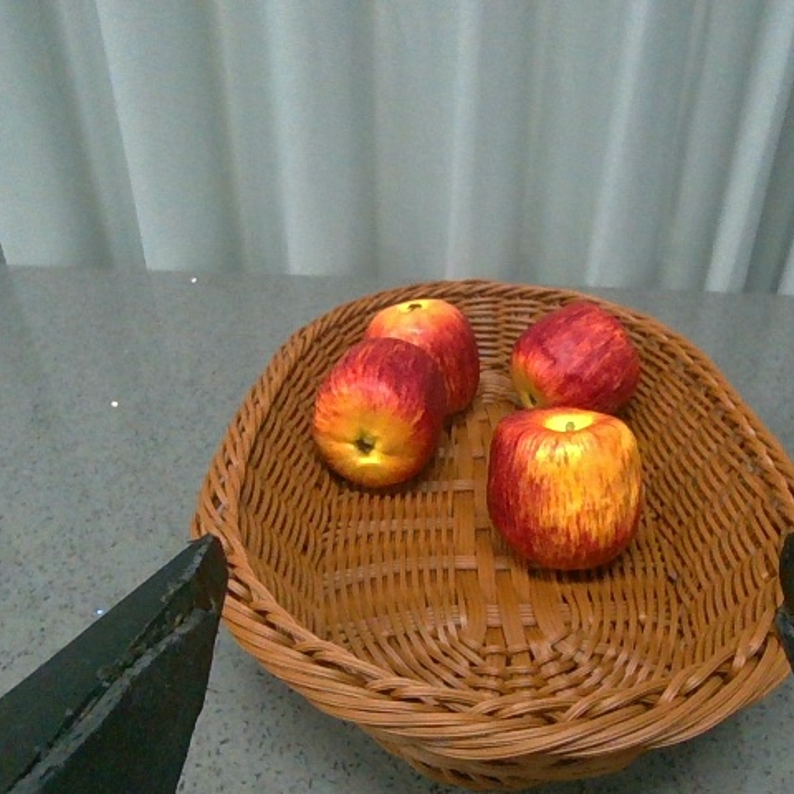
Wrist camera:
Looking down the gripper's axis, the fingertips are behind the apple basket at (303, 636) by 0.053 meters.
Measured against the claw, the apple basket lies left.
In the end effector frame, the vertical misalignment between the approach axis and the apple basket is 0.081 meters down.
